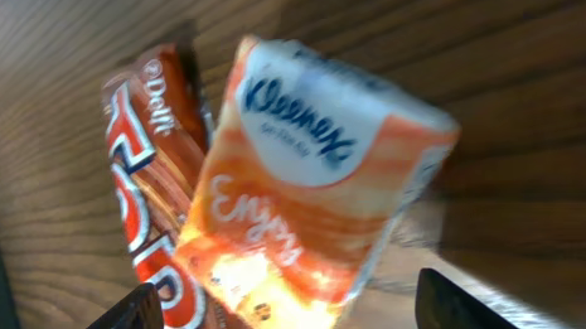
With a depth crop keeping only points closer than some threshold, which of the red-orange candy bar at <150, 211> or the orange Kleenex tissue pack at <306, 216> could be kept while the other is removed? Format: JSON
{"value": "the orange Kleenex tissue pack"}
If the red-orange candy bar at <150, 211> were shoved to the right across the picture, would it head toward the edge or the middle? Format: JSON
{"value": "the middle"}
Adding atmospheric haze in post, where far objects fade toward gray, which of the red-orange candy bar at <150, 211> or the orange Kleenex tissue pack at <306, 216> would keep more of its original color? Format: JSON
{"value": "the orange Kleenex tissue pack"}
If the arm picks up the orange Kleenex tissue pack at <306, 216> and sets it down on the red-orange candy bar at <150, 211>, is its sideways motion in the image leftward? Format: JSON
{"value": "yes"}
